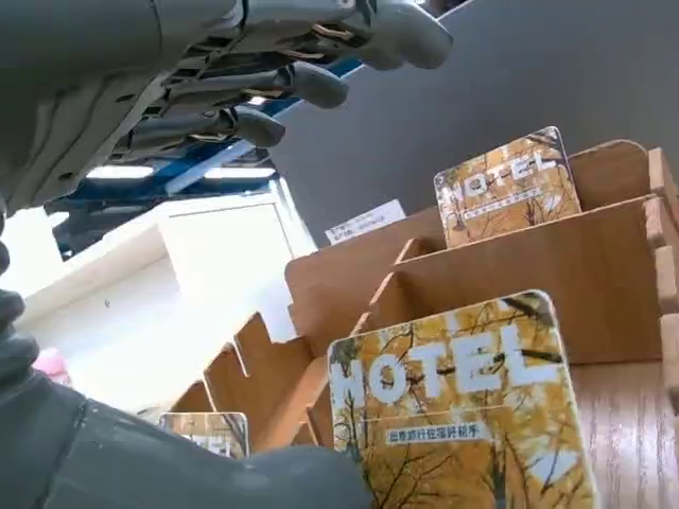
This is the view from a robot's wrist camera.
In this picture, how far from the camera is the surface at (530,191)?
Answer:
Depth: 15.7 cm.
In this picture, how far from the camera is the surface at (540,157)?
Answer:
Depth: 15.7 cm.
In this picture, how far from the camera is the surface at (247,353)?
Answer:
Depth: 22.2 cm.
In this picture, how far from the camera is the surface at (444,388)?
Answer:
Depth: 8.1 cm.
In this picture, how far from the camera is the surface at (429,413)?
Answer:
Depth: 8.2 cm.
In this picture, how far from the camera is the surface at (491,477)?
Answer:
Depth: 7.2 cm.
